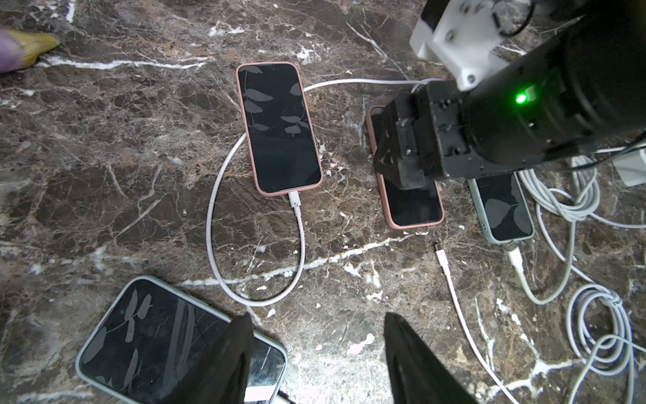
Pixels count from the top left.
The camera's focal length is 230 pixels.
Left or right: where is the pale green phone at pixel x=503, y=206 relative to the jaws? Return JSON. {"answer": "right"}
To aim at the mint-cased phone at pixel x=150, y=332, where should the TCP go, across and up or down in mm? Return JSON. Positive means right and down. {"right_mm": -135, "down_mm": 87}
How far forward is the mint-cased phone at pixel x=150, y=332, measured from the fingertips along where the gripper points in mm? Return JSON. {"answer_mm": 54}
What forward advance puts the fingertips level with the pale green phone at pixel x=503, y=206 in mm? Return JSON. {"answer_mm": 193}
